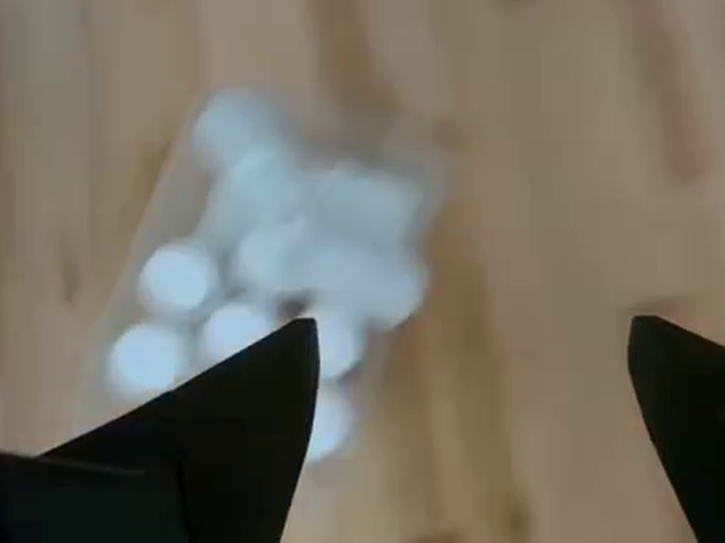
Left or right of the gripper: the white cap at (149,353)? For the white cap at (149,353), it's left.
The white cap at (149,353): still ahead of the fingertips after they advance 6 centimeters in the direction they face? yep
